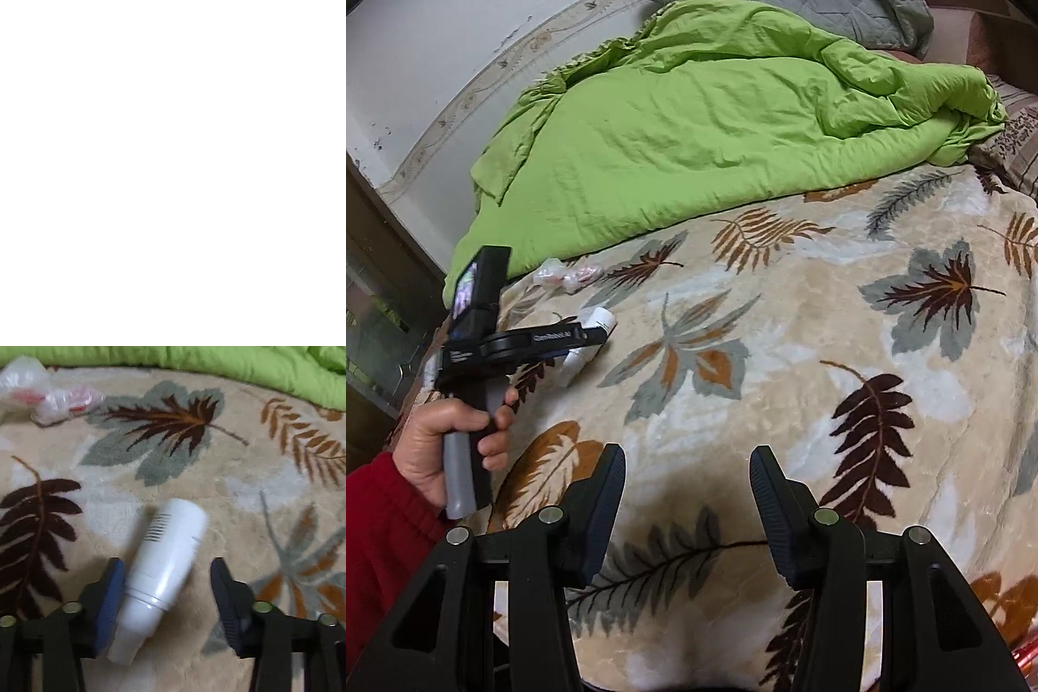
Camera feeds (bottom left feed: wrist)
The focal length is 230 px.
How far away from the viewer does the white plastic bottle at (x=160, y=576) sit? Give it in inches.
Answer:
3.9 in
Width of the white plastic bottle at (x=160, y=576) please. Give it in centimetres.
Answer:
2.7 cm
